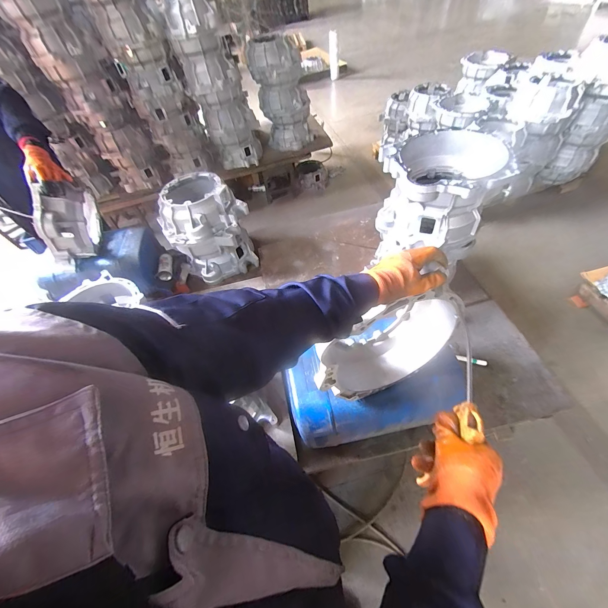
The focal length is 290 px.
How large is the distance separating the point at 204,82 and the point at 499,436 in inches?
97.92

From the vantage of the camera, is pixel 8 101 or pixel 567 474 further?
pixel 567 474

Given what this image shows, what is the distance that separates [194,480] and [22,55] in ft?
8.07

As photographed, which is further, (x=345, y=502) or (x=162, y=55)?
(x=162, y=55)

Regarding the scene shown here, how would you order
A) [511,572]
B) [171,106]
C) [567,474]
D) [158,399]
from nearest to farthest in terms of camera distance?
[158,399] → [511,572] → [567,474] → [171,106]

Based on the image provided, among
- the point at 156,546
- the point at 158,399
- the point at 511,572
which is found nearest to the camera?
the point at 156,546

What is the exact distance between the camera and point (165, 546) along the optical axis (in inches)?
6.73

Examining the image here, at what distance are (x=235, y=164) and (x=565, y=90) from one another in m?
2.08

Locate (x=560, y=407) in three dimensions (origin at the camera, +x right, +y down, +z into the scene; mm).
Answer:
(784, 315, 888)

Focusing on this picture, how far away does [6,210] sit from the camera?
1235 mm

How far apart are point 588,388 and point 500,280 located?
688 millimetres

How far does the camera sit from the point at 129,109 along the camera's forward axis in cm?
182.1

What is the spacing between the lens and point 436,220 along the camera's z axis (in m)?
0.91

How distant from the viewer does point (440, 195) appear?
81.7 centimetres

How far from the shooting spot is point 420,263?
48.0cm

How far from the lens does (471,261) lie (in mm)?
1865

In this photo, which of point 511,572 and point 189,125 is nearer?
point 511,572

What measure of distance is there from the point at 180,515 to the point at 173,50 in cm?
234.0

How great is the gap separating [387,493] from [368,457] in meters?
0.53

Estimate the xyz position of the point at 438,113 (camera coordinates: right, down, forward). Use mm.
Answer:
(869, -1226, 1874)

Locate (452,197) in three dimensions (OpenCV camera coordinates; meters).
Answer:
(0.413, -0.298, 0.810)

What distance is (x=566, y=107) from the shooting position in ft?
5.42

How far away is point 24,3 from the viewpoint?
1320 millimetres
